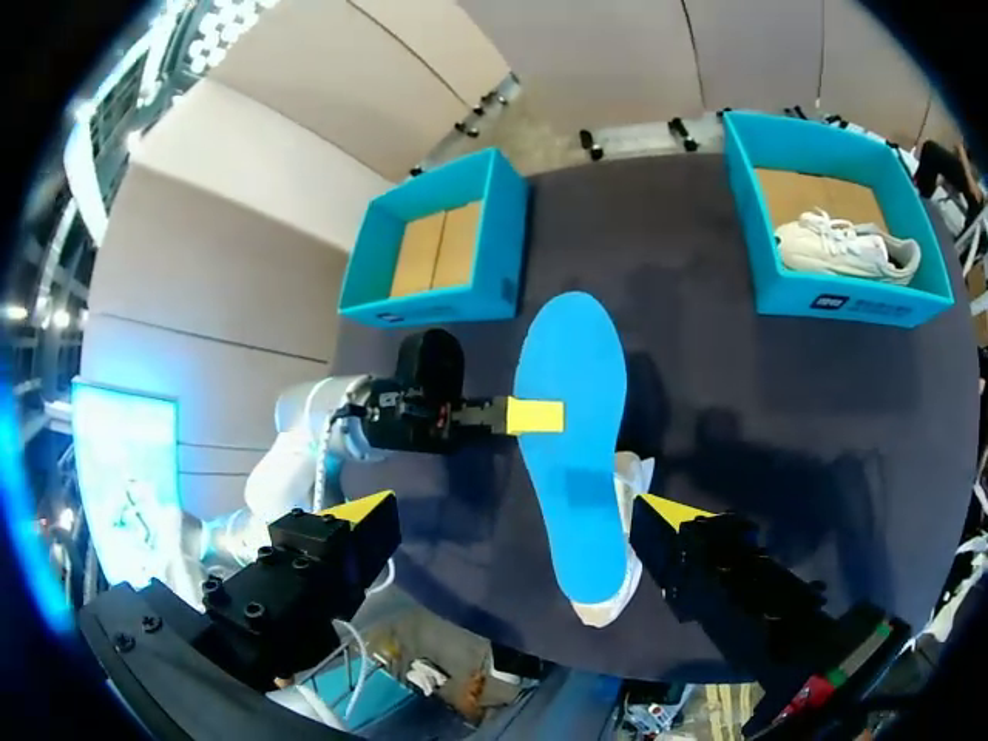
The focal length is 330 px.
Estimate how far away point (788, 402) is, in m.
0.347
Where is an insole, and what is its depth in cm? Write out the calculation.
Position in the image: (571, 362)
Edge pixels: (521, 447), (615, 447)
Apparent size = 615 - 521 = 94 px
Actual size ≈ 7.0 cm
Distance from the camera = focal length × actual size / apparent size = 330 × 7.0 / 94 = 24.6 cm
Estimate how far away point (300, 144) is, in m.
1.168
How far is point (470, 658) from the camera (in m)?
1.342
